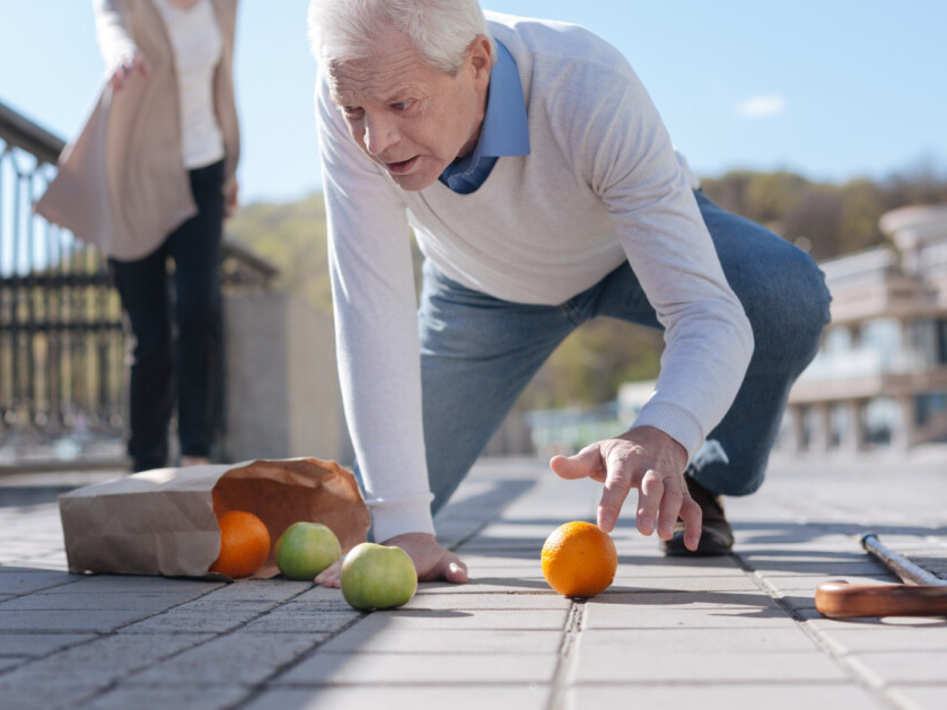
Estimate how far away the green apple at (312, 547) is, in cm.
283.8
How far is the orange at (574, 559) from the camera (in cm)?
238.5
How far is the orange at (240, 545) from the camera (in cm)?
285.0
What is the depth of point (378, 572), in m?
2.28
